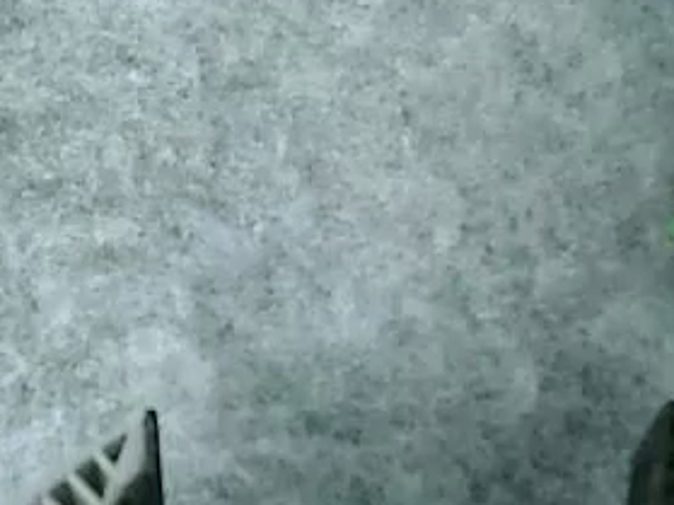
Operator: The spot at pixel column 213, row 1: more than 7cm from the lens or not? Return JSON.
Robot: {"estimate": true}
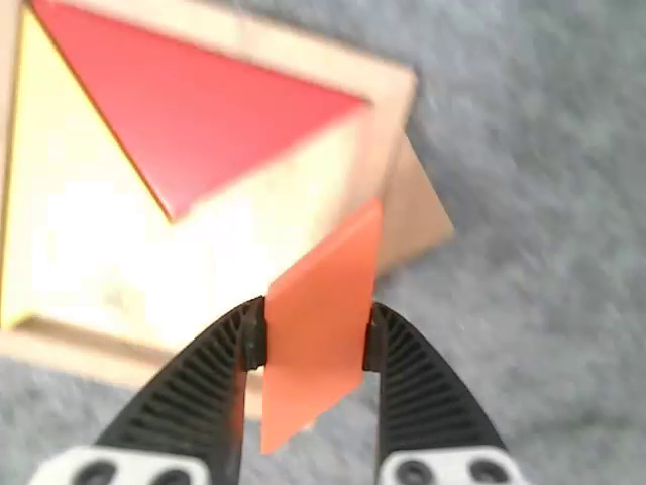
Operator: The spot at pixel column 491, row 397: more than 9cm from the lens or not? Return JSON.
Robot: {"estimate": true}
